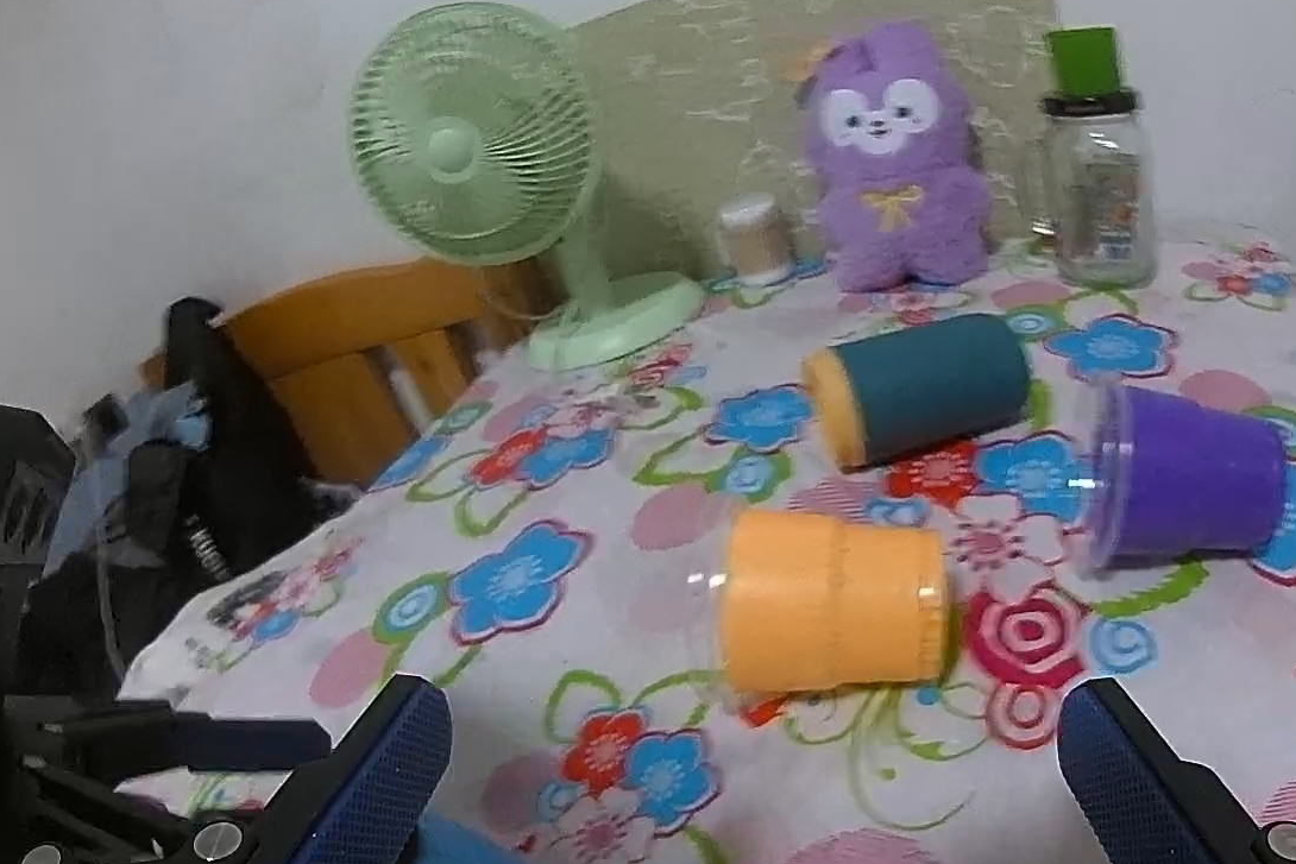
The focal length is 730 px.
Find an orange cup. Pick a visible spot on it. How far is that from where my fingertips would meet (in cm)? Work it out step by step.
Where the fingertips would meet: pixel (760, 674), depth ≈ 12.9 cm
Orange cup: pixel (828, 603), depth ≈ 22.5 cm
Ahead = object depth - fingertip depth = 22.5 - 12.9 = 9.6 cm
Right of the fingertips ≈ 2.2 cm
Down from the fingertips ≈ 0.4 cm
Distance = sqrt(ahead^2 + right^2 + down^2) = sqrt(9.6^2 + 2.2^2 + 0.4^2) = 9.9 cm
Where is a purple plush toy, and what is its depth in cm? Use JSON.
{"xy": [887, 140], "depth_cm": 51.2}
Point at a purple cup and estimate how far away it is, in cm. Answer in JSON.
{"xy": [1184, 473], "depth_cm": 22.5}
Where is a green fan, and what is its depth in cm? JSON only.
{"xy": [471, 119], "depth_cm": 45.6}
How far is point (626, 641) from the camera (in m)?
0.312
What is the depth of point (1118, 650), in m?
0.234
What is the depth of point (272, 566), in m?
0.699
